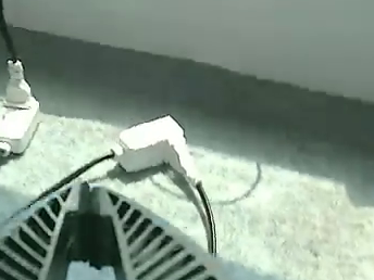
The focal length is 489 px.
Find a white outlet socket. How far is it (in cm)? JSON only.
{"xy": [152, 143], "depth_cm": 35.6}
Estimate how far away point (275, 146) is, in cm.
40.2
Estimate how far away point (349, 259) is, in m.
0.319
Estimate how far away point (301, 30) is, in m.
0.434
